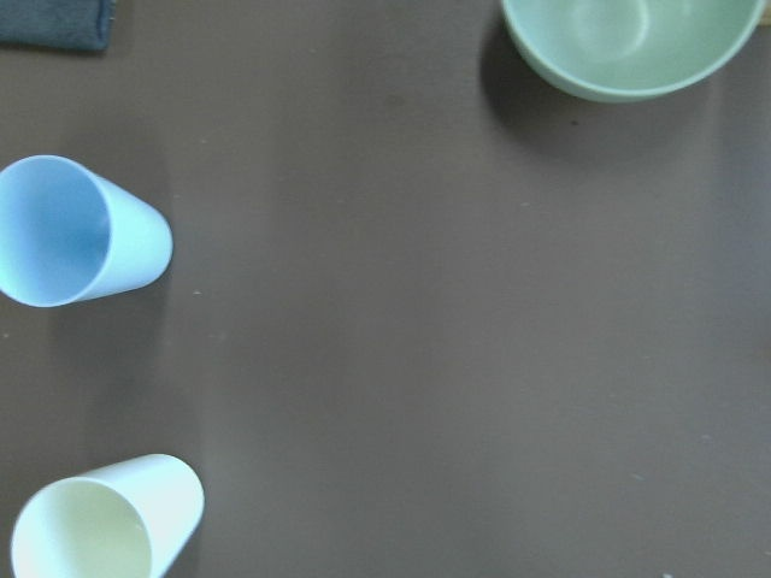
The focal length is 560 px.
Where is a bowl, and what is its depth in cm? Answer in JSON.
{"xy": [625, 49], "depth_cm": 33.1}
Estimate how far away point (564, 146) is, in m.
0.338
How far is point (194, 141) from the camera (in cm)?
36.0
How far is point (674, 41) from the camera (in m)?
0.320
